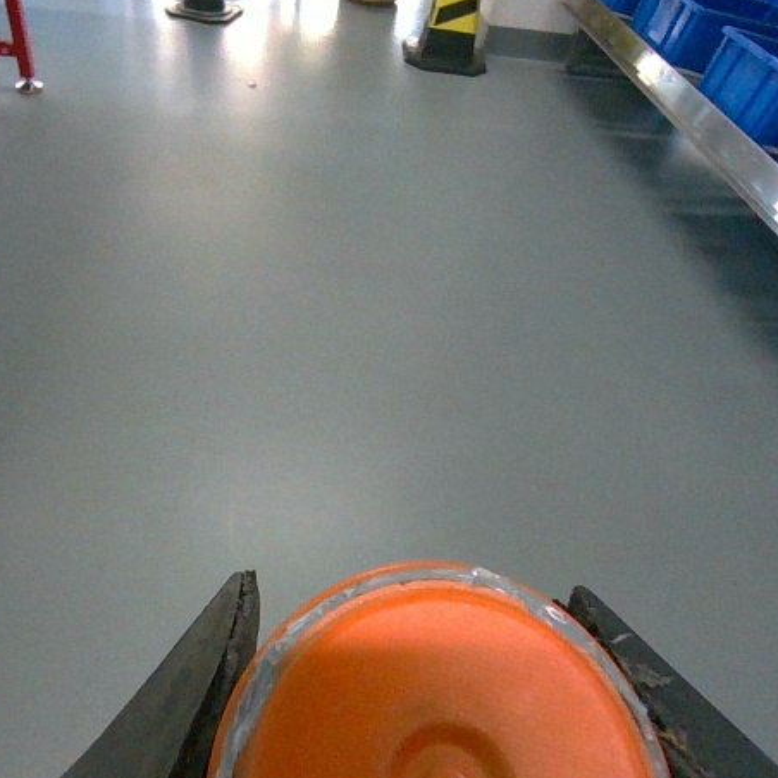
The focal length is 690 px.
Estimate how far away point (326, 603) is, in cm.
7.4
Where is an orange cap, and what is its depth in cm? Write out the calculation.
Pixel: (426, 682)
Edges: (240, 683), (627, 683)
Apparent size = 627 - 240 = 387 px
Actual size ≈ 3.9 cm
Depth = focal length × actual size / apparent size = 690 × 3.9 / 387 = 7.0 cm
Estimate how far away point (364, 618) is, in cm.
7.1
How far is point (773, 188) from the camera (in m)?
1.631
